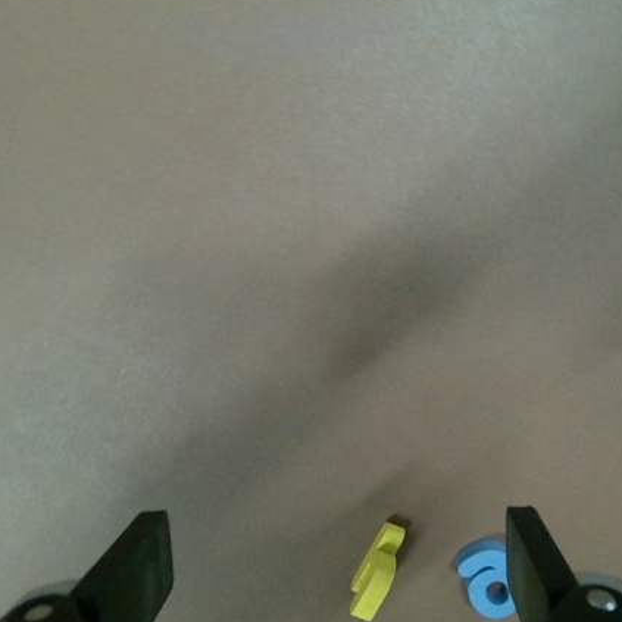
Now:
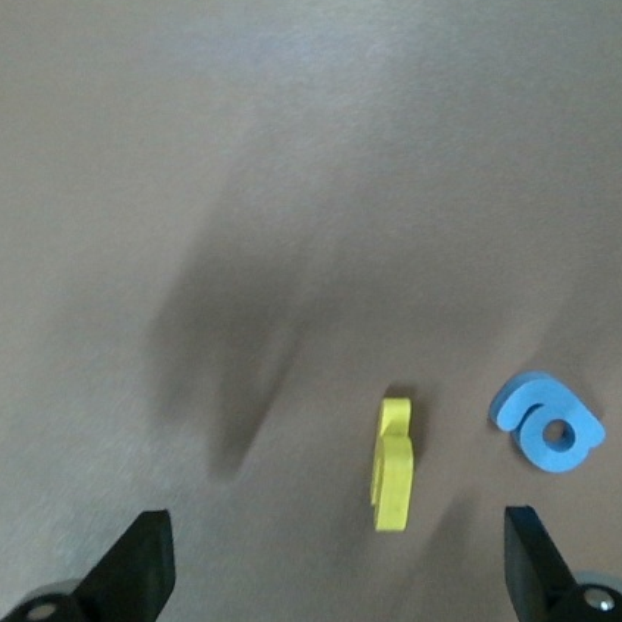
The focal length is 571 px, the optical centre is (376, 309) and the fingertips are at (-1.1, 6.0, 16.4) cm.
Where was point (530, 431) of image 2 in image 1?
[478, 583]
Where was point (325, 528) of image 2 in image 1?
[313, 594]
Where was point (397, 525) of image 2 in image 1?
[366, 617]
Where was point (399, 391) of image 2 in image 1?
[399, 521]
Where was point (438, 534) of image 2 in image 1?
out of view
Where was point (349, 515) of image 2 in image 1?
[331, 590]
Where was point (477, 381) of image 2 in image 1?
[455, 533]
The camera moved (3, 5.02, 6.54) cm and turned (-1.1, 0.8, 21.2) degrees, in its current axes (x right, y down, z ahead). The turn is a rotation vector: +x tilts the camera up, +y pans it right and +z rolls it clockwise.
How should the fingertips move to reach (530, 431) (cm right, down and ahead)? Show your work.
In image 1: (478, 583)
Lens distortion: small
Without the rotation = (478, 583) rotated by (1.1, -0.8, -21.2) degrees = (558, 516)
Shift in y = 516 - 431 = 85 px
Pixels from centre = 516 - 309 = 207 px
Depth = (focal length × move down - pixels from centre × move ahead) / shift = (571 × 5.02 - 207 × 6.54) / 85 = (2866.42 - 1353.78) / 85 = 1512.64 / 85 = 17.8 cm
Right of the camera = (x - centre x) × depth / focal length = (530 - 376) × 17.8 / 571 = 4.8 cm
Down from the camera = (y - centre y) × depth / focal length = (431 - 309) × 17.8 / 571 = 3.8 cm
Offset = (right, down, depth) - fingertips = (4.8, 3.8, 17.8) - (-1.1, 6.0, 16.4) = (5.9, -2.2, 1.4) cm
Between the fingers? no
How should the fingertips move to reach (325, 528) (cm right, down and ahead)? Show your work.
In image 1: (313, 594)
Lens distortion: small
Without the rotation = (313, 594) rotated by (1.1, -0.8, -21.2) degrees = (410, 586)
Shift in x = 410 - 325 = 85 px
Pixels from centre = 410 - 376 = 34 px
Depth = (focal length × move right - pixels from centre × move ahead) / shift = (571 × 3 - 34 × 6.54) / 85 = (1713 - 222.36) / 85 = 1490.64 / 85 = 17.5 cm
Right of the camera = (x - centre x) × depth / focal length = (325 - 376) × 17.5 / 571 = -1.6 cm
Down from the camera = (y - centre y) × depth / focal length = (528 - 309) × 17.5 / 571 = 6.7 cm
Offset = (right, down, depth) - fingertips = (-1.6, 6.7, 17.5) - (-1.1, 6.0, 16.4) = (-0.5, 0.7, 1.1) cm
Between the fingers? maybe
